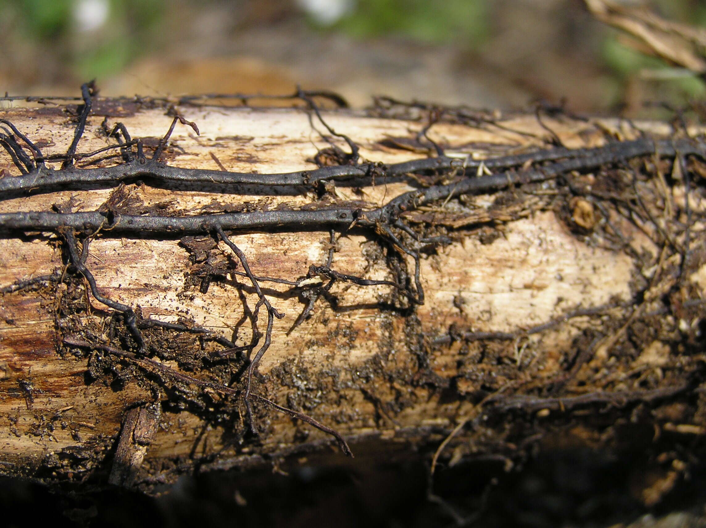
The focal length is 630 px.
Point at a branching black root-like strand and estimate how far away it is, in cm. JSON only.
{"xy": [311, 176], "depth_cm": 10.4}
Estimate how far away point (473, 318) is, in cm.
10.9
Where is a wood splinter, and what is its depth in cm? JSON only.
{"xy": [134, 443], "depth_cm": 10.1}
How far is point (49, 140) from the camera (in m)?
0.103
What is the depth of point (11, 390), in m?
0.096
